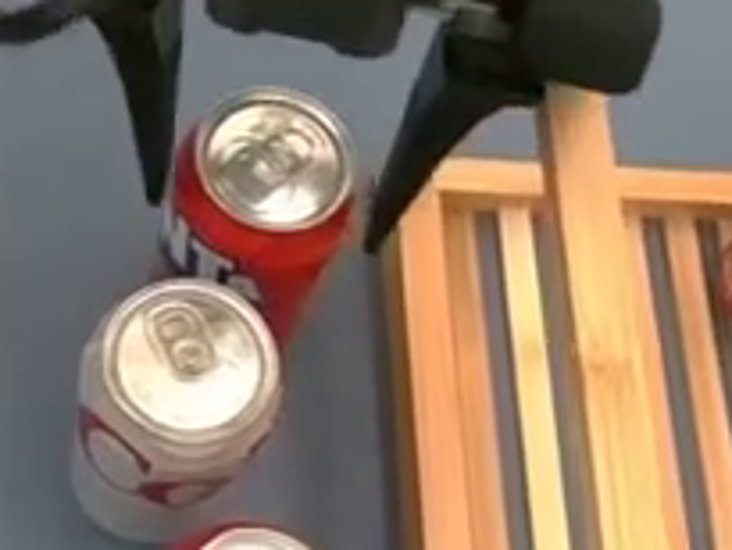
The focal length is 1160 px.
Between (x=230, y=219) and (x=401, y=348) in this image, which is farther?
(x=401, y=348)

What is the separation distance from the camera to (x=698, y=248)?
56.3 cm

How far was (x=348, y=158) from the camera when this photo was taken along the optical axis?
15.21 inches

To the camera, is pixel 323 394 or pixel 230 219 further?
pixel 323 394

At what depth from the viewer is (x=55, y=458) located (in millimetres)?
445

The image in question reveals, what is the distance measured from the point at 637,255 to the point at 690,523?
4.92 inches

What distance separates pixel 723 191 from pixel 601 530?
28.3 cm

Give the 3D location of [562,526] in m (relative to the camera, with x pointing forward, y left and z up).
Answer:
(0.485, -0.080, -0.104)

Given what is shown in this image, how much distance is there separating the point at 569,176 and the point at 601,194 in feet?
0.035

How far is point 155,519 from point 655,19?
22.5 cm

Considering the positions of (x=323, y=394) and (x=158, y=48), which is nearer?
(x=158, y=48)

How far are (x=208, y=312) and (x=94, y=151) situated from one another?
17.9 centimetres

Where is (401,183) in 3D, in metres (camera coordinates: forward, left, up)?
(0.406, -0.011, 0.030)

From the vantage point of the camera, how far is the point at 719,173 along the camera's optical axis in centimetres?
56.4

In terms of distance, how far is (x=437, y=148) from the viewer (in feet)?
1.278

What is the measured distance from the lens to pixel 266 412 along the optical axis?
0.354 m

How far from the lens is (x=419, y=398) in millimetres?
470

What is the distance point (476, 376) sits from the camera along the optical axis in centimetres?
50.3

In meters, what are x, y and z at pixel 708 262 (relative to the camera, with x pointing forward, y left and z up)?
(0.561, -0.154, 0.004)

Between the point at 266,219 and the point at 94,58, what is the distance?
0.652ft

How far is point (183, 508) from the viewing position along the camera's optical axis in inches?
15.24
